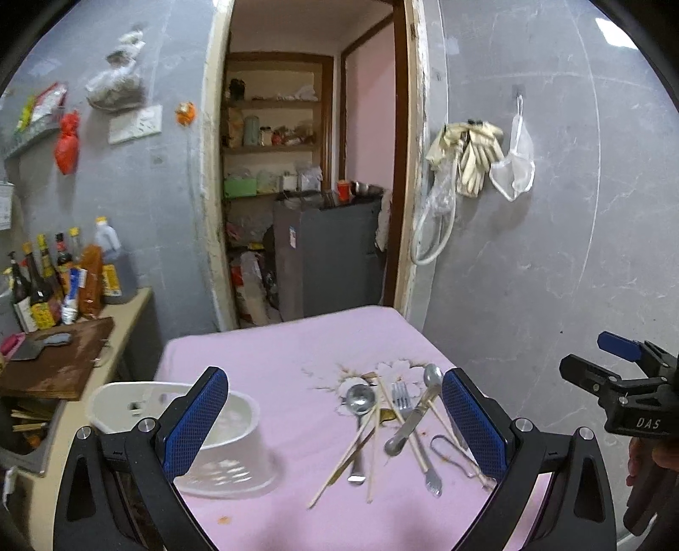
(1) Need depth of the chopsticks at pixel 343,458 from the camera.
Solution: 10.7 inches
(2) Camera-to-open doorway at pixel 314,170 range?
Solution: 72.8 inches
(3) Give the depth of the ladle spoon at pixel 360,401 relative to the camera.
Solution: 13.6 inches
